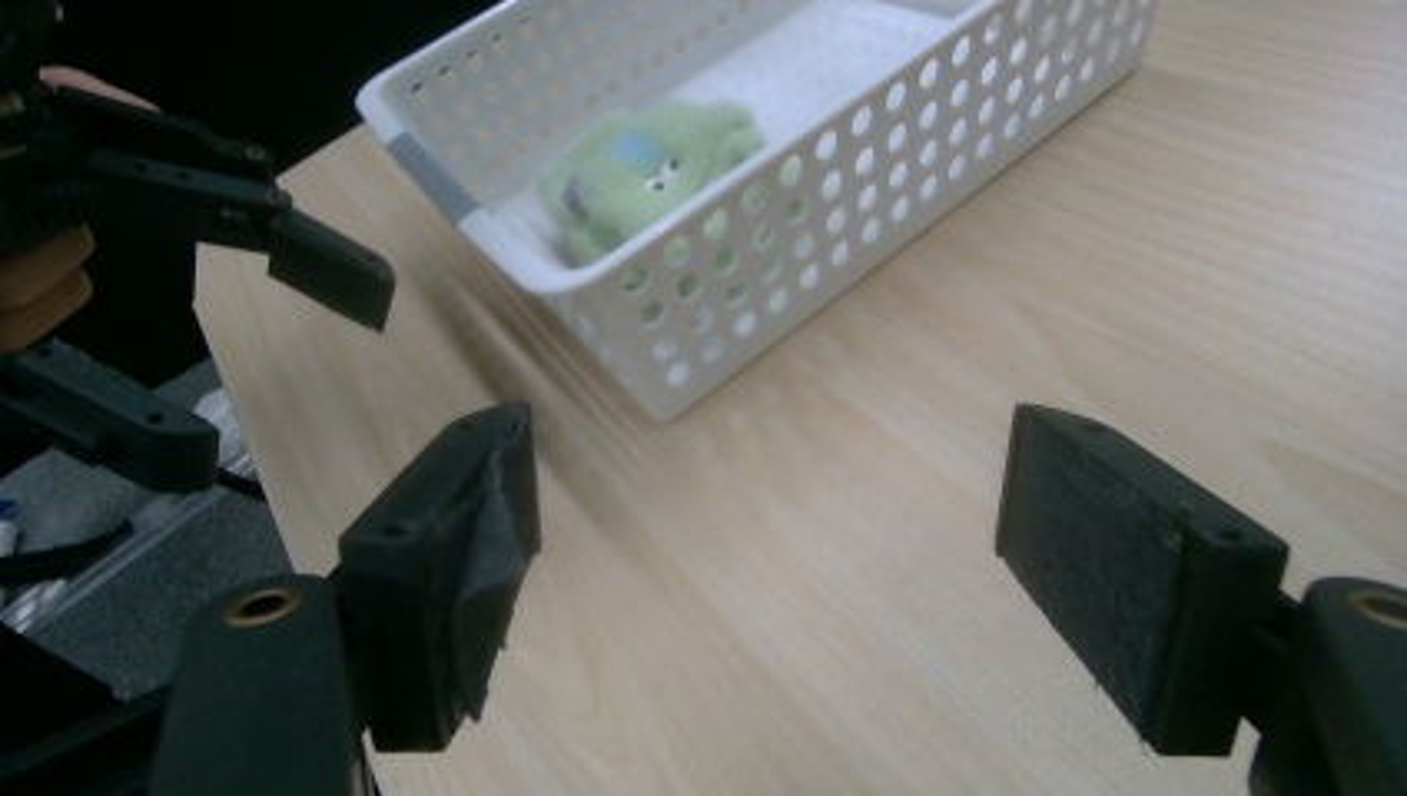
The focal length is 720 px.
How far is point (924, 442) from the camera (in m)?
0.233
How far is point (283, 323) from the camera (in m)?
0.384
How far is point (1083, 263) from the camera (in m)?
0.256
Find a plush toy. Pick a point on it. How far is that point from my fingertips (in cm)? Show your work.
Where the fingertips would meet: pixel (759, 440), depth ≈ 11.2 cm
Plush toy: pixel (665, 147), depth ≈ 28.6 cm
Forward = object depth - fingertip depth = 28.6 - 11.2 = 17.4 cm
Right of the fingertips ≈ -2.3 cm
Down from the fingertips ≈ -10.6 cm
Total distance = sqrt(forward^2 + right^2 + down^2) = sqrt(17.4^2 + (-2.3)^2 + (-10.6)^2) = 20.5 cm
